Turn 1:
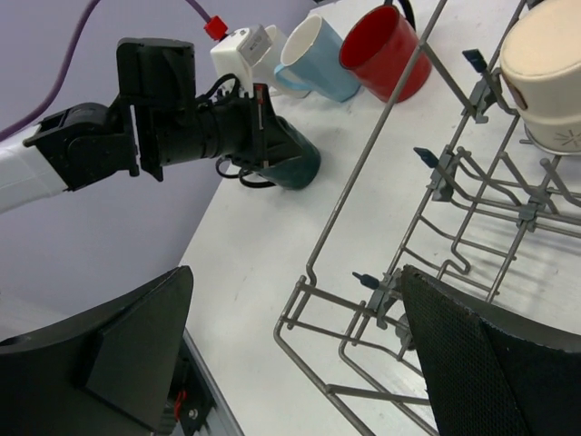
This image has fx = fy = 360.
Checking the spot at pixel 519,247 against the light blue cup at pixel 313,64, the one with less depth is the spot at pixel 519,247.
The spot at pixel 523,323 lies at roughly 0.08 meters from the camera.
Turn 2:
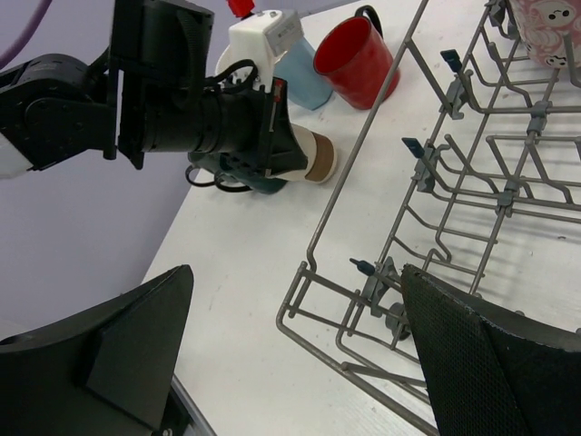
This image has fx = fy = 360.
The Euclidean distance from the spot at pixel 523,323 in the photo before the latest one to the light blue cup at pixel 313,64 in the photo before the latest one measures 0.48 meters.
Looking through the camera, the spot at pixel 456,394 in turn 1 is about 0.09 meters away.
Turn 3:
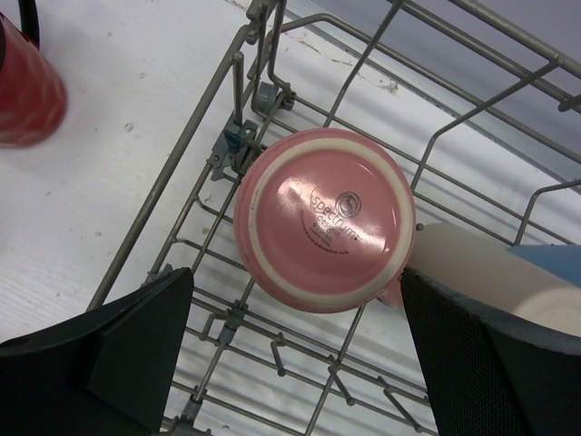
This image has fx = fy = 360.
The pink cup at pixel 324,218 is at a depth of 0.16 meters.
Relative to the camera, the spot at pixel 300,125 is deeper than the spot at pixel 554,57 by 0.13 meters.
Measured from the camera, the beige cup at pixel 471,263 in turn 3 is 0.21 meters away.
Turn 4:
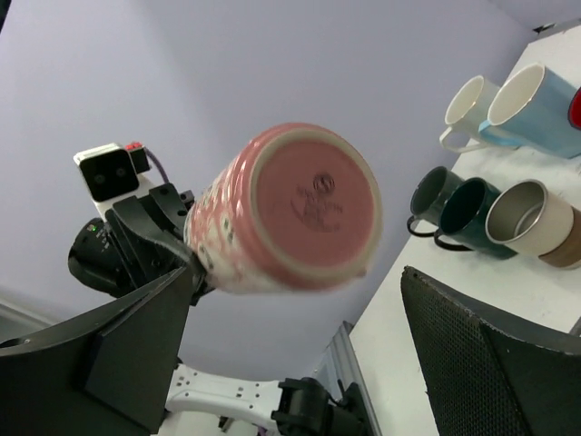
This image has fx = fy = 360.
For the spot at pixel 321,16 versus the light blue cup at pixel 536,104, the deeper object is the spot at pixel 321,16.
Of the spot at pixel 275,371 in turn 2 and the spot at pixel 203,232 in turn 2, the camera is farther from the spot at pixel 203,232 in turn 2.
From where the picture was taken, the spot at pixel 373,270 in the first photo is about 0.40 meters away.
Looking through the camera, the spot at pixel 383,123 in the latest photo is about 0.74 meters away.
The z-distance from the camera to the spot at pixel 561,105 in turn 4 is 0.40 meters.
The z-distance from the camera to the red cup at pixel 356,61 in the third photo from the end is 0.42 meters.
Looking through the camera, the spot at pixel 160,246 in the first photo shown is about 0.81 meters away.
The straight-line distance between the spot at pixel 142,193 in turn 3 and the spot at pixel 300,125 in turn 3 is 0.15 meters.
